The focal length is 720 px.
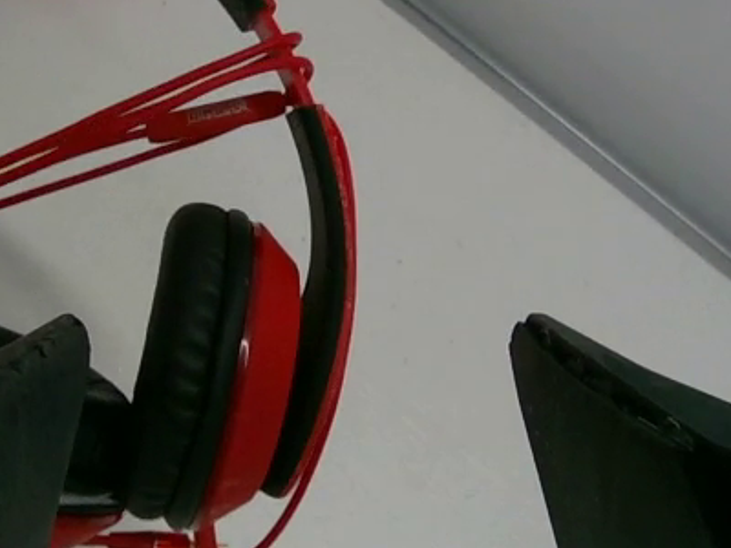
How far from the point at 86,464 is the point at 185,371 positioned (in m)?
0.03

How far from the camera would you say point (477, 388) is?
50.2 cm

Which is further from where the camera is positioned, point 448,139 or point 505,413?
point 448,139

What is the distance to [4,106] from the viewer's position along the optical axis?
442 millimetres

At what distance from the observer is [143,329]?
0.42 metres

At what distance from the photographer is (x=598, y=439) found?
0.11m

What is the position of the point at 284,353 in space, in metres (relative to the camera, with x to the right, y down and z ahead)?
(-0.020, 0.019, 0.178)

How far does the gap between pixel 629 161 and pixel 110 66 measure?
0.48m

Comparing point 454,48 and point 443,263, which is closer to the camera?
point 443,263

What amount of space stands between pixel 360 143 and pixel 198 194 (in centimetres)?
14.2

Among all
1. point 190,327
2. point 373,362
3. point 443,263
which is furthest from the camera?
point 443,263

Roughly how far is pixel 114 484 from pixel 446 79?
1.698ft

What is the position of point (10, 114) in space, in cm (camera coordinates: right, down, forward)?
(-23.1, -10.3, 44.2)

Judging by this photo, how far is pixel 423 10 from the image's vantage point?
2.215 feet

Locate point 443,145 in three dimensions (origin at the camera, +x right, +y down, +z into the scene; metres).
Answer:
(0.063, -0.105, 0.586)

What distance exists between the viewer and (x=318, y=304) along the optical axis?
0.19 m

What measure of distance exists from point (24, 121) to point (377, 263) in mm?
256

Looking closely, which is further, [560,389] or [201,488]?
[201,488]

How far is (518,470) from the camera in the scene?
0.49 m

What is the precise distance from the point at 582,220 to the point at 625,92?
14.1 centimetres

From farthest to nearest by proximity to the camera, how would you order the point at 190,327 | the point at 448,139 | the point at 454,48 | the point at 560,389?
the point at 454,48 → the point at 448,139 → the point at 190,327 → the point at 560,389

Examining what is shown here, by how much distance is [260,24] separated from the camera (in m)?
0.18

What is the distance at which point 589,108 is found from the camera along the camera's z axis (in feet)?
2.25
